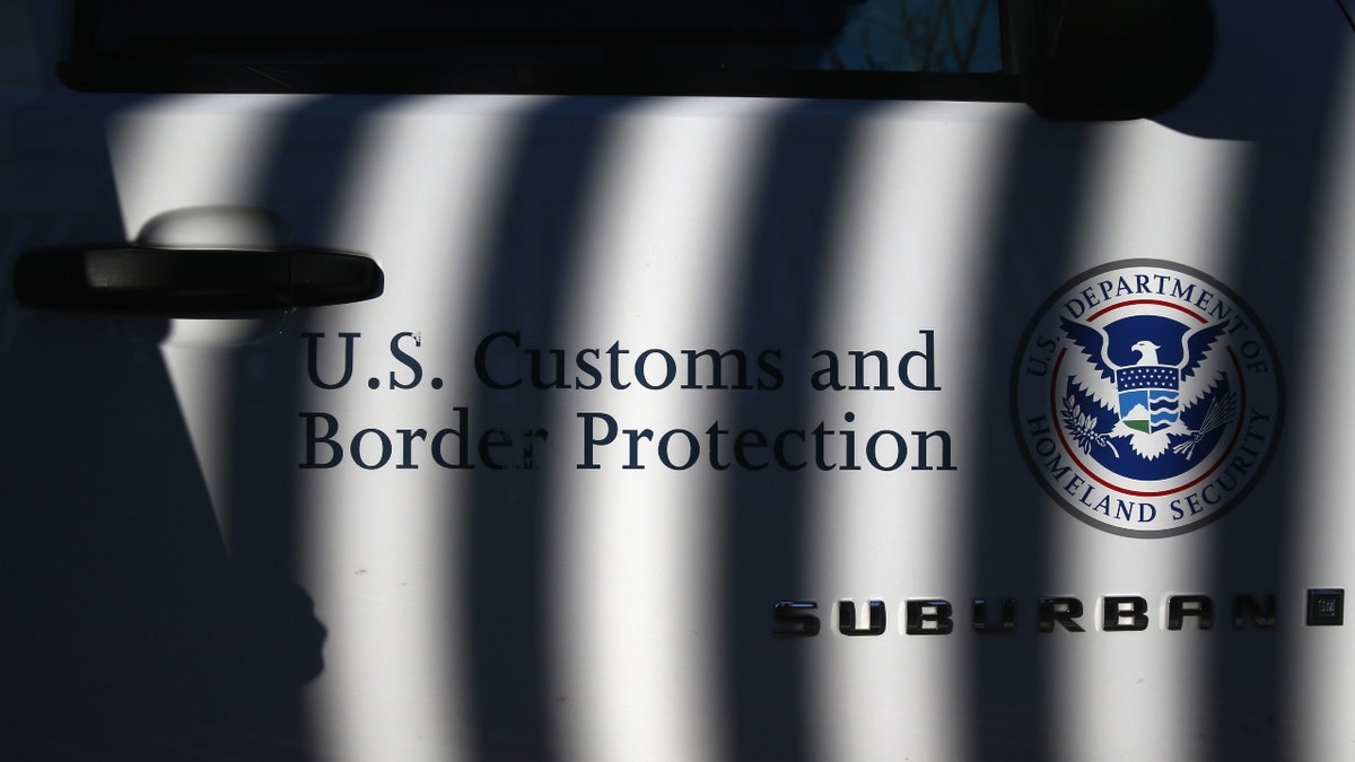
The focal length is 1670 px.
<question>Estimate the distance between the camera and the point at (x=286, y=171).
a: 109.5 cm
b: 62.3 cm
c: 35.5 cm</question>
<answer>a</answer>
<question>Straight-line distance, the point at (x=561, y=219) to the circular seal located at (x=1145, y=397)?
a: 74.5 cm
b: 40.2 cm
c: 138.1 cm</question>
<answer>b</answer>
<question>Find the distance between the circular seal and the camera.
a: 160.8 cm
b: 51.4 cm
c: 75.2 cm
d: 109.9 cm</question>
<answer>d</answer>
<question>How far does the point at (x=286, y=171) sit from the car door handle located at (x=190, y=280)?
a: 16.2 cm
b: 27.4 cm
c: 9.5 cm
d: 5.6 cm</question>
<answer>c</answer>
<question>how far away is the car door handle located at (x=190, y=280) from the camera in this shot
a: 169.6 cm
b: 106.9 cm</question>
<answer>b</answer>
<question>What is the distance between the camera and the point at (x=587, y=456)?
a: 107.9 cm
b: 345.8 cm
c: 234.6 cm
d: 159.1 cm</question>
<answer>a</answer>
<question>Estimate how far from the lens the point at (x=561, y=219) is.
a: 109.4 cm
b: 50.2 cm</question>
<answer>a</answer>
